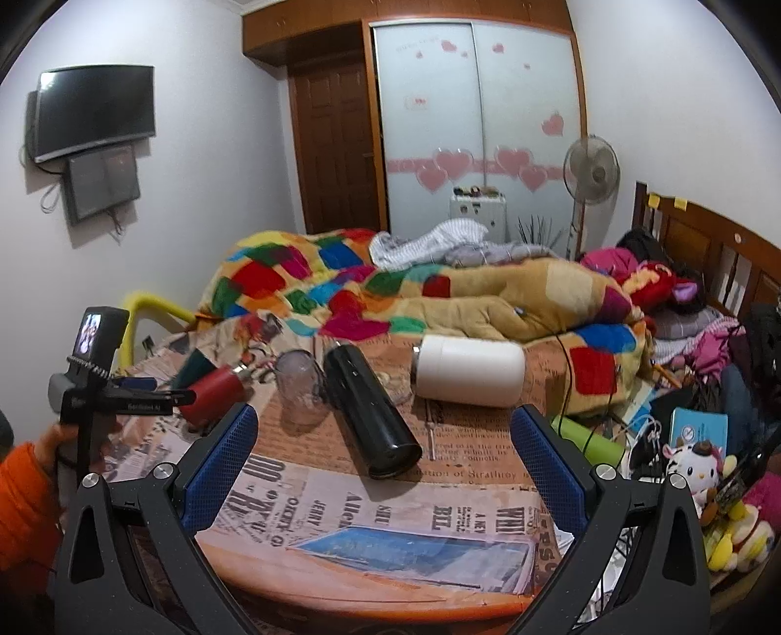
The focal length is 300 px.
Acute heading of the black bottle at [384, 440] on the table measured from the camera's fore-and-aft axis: 23 deg
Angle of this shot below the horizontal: 32 deg
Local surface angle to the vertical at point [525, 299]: 32 deg
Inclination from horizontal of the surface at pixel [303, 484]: 0 deg
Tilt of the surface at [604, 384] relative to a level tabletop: 33 deg
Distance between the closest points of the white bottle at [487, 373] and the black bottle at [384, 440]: 1.5 inches
